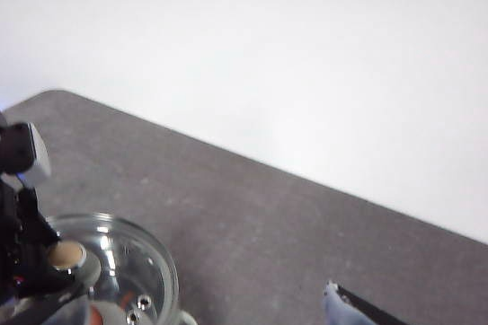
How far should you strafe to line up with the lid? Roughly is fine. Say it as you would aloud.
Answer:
Left by ten centimetres
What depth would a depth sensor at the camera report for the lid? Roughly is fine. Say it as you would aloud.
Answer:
Fifty-five centimetres
